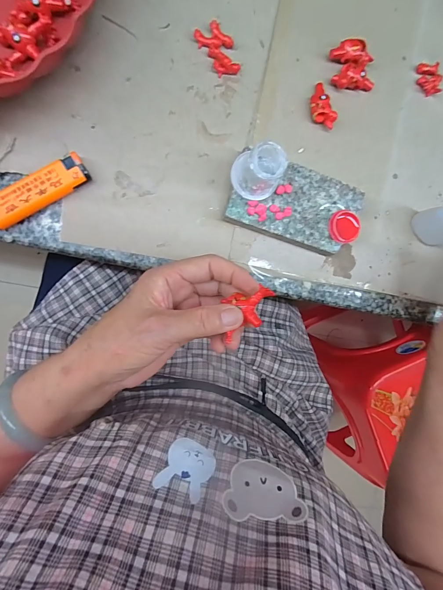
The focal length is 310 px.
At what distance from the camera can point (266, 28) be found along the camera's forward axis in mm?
264

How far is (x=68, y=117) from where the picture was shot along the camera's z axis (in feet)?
0.794

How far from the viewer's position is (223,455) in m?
0.214

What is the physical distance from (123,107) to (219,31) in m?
0.102

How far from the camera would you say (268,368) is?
369mm

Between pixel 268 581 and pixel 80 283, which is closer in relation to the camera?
pixel 268 581

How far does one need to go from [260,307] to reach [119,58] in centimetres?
27.3

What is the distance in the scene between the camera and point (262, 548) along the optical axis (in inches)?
6.74

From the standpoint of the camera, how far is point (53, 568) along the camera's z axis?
5.74 inches

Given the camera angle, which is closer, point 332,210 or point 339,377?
point 332,210

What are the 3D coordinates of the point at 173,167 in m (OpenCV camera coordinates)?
(-0.040, -0.107, 0.261)

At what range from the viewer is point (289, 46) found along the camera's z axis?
0.875 ft

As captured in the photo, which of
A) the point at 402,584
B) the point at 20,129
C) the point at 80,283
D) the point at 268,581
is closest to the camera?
the point at 268,581

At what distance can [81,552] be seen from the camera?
154 mm

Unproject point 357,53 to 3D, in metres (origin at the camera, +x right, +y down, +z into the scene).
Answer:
(0.115, -0.205, 0.263)

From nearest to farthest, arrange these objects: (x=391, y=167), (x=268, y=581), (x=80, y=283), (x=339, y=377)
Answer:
1. (x=268, y=581)
2. (x=391, y=167)
3. (x=80, y=283)
4. (x=339, y=377)

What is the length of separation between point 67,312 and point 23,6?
10.12 inches

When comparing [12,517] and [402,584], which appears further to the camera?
[402,584]

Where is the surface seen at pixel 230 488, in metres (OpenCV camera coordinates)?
(0.006, 0.122, 0.195)

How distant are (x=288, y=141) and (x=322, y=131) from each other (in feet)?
0.104

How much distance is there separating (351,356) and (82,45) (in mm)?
662

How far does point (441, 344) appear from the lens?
250 millimetres

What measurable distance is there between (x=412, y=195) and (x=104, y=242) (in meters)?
0.286
